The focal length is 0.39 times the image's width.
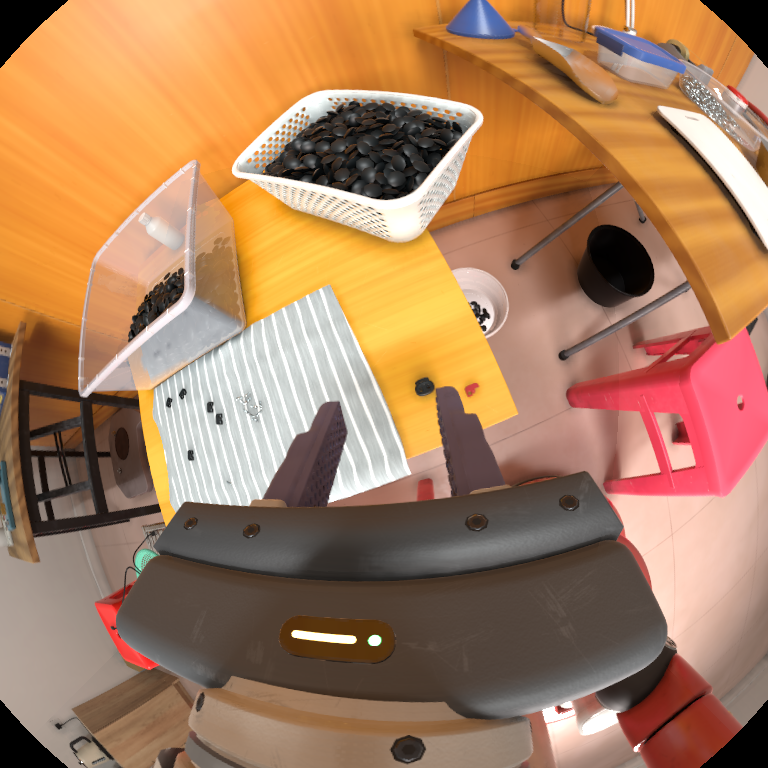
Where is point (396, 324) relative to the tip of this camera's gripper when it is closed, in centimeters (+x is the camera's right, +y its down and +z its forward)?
(1.2, -8.7, 20.9)

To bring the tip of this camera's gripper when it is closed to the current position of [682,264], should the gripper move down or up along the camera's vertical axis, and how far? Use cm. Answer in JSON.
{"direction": "up", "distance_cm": 11.3}

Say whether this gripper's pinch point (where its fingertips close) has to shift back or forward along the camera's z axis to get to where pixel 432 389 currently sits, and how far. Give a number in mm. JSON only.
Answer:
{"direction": "forward", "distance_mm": 181}

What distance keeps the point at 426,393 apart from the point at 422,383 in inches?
0.49

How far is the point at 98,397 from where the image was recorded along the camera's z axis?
626mm

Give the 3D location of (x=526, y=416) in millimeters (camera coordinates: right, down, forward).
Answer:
(409, 93, 790)

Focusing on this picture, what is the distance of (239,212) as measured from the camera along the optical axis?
1.508 ft

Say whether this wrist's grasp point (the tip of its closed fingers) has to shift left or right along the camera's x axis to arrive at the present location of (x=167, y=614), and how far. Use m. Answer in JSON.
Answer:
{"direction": "left", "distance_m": 0.046}

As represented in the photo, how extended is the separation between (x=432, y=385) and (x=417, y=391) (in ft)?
0.060

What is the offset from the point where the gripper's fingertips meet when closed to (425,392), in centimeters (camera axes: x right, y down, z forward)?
(4.4, -0.4, 18.3)

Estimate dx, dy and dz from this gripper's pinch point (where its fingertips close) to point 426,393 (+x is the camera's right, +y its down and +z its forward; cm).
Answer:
(4.5, -0.3, 18.2)

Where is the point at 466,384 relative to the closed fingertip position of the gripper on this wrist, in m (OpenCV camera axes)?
(0.091, -0.013, 0.182)

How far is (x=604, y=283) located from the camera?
2.160 ft

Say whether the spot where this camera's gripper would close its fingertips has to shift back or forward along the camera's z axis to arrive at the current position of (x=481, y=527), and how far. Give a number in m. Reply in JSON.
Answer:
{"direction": "back", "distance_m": 0.100}

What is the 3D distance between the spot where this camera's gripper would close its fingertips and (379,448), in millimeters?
198

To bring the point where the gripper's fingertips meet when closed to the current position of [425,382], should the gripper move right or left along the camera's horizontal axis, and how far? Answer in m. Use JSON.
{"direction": "right", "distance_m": 0.044}

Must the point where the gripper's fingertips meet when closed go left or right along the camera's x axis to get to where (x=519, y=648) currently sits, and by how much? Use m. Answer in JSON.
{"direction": "right", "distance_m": 0.017}

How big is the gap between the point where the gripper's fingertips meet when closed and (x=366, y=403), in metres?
0.201

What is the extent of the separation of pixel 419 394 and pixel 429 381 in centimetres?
1.9

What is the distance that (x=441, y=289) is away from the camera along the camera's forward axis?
35.6 cm
